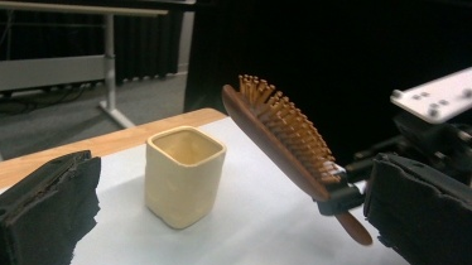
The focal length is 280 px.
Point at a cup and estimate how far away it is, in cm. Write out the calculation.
Pixel: (187, 154)
Opposite edges: (182, 228), (187, 127)
Size in the image = sqrt((187 - 182)**2 + (228 - 127)**2) = 101 px
Physical size ~ 13.7 cm
Depth = focal length * physical size / size in the image = 280 * 13.7 / 101 = 38.0 cm
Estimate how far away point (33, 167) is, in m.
0.457
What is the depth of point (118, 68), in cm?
229.5
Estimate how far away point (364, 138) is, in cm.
115.6
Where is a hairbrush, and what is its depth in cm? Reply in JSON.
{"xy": [271, 121], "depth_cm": 22.1}
